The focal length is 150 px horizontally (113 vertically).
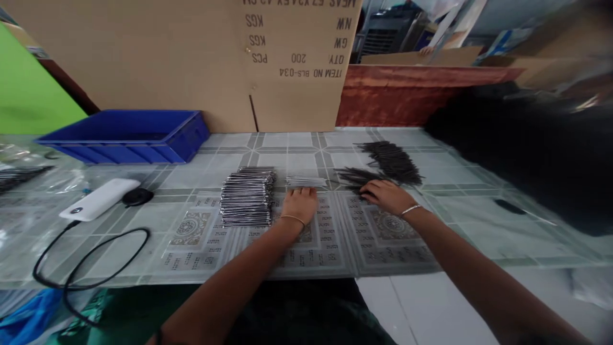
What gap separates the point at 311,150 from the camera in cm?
59.7

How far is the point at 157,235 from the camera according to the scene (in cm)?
34.5

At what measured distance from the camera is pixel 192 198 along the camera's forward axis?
42.1cm

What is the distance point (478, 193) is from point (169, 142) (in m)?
0.951

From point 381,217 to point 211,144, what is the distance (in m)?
0.684

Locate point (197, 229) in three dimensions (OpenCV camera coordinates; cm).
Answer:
(-24.0, 17.2, 35.7)

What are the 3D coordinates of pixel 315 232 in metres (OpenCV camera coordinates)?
(0.039, 0.180, 0.358)

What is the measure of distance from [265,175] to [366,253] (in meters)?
0.345

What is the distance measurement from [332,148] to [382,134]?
297 millimetres

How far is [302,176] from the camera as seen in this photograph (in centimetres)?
49.1

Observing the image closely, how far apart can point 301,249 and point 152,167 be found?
587 mm

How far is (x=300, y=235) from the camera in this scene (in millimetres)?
351

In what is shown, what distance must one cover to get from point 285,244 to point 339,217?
164 mm

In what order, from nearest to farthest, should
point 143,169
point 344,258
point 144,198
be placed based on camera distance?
point 344,258
point 144,198
point 143,169

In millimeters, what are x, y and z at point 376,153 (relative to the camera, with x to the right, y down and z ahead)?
(284, -106, 564)

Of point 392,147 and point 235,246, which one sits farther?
point 392,147

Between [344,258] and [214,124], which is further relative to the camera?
[214,124]

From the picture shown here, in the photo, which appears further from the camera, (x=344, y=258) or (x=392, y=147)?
(x=392, y=147)

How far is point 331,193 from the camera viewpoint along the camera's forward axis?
17.39 inches

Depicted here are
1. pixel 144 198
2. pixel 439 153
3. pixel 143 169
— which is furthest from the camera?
pixel 439 153

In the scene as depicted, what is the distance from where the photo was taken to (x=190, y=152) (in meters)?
0.538

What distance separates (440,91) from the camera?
612 mm

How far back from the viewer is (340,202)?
421 millimetres
